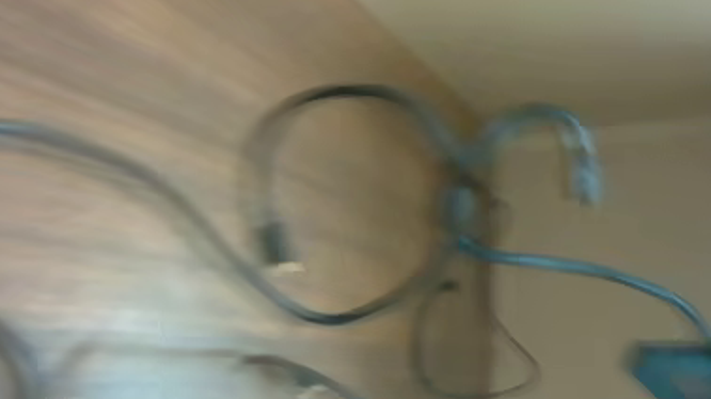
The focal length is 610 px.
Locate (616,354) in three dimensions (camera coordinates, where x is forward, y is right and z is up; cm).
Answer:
(95.1, 42.8, -25.4)

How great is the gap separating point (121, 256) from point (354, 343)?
0.314 m

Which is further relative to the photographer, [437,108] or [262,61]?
[437,108]

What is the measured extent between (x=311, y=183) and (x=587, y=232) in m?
0.599

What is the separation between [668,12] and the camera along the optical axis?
711 mm

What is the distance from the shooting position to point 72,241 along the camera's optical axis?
1.316ft

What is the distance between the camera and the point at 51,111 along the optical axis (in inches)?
15.71

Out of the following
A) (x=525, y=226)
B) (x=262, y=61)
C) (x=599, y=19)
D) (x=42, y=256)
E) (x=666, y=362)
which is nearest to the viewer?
(x=666, y=362)

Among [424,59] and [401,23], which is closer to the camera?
[401,23]

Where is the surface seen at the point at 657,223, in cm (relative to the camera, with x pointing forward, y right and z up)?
(97.0, 49.9, -3.8)

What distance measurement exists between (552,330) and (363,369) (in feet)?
1.533

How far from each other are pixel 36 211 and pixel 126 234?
0.066m

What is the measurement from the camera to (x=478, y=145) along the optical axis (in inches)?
41.15

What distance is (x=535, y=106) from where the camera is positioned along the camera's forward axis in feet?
3.257

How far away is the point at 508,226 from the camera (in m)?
1.098

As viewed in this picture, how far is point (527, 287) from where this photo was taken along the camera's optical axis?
3.453ft

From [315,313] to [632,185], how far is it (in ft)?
2.153

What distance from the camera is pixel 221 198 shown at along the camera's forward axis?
20.34 inches

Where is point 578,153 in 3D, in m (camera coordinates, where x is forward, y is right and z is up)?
(1.066, 0.397, 0.081)

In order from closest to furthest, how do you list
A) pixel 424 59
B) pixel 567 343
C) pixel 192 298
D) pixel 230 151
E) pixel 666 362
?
pixel 666 362 < pixel 192 298 < pixel 230 151 < pixel 424 59 < pixel 567 343

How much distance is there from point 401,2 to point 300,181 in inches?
10.36

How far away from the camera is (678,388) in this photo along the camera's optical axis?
297 millimetres

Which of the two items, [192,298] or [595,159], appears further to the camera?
[595,159]
